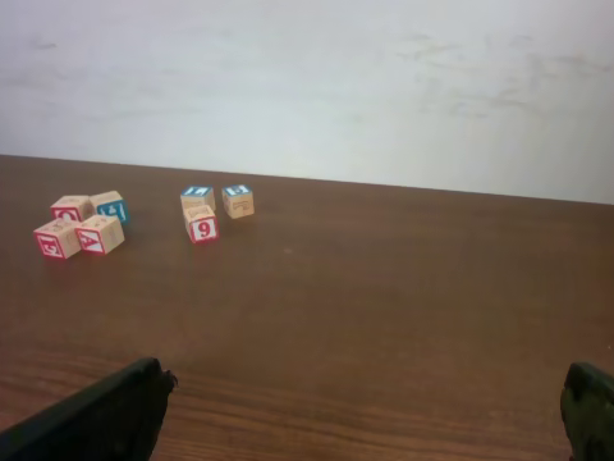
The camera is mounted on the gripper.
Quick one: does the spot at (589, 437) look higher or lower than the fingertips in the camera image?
In the camera image, the spot at (589, 437) appears lower than the fingertips.
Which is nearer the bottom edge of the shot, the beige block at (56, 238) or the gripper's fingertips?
The gripper's fingertips are closer to the bottom edge than the beige block at (56, 238).
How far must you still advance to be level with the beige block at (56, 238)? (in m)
For the fingertips to be even with the beige block at (56, 238), the arm must advance 0.300 metres.
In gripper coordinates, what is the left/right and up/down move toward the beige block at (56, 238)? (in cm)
The in-plane displacement from the gripper axis to the beige block at (56, 238) amounts to 31.1 centimetres to the left and 11.0 centimetres down.
